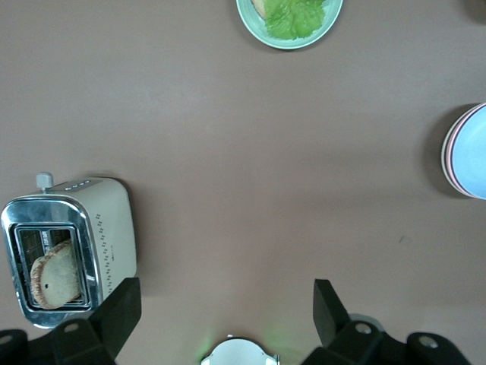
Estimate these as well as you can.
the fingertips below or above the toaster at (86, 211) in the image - below
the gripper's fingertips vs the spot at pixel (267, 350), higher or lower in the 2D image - higher
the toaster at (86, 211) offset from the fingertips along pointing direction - 12.7 inches
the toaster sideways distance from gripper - 10.0 inches left
